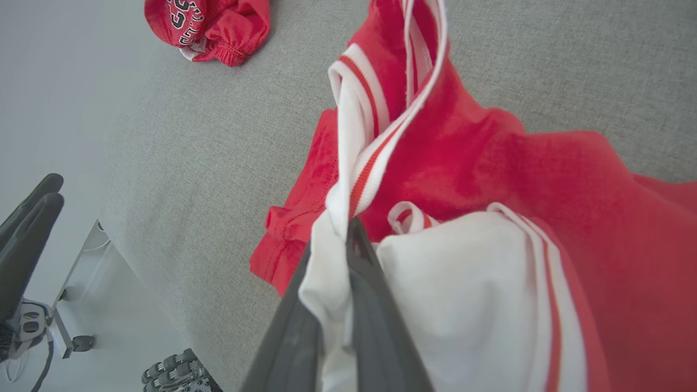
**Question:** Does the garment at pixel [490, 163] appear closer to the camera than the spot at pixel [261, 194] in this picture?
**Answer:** yes

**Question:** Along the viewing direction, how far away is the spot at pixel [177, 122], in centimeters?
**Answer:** 28.3cm

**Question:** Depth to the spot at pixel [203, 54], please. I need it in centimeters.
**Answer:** 27.8cm

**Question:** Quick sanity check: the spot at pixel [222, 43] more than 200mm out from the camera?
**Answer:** yes

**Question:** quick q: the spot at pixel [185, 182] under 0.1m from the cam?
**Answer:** no

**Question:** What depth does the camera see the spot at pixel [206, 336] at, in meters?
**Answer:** 0.208m

